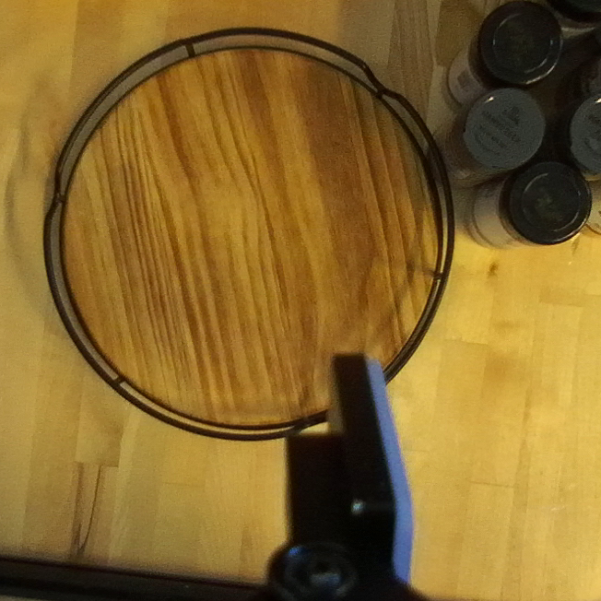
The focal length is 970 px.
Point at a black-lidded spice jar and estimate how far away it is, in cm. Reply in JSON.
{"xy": [508, 58], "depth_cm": 49.6}
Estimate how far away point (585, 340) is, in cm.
61.1
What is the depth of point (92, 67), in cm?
60.8
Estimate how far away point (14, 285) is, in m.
0.616
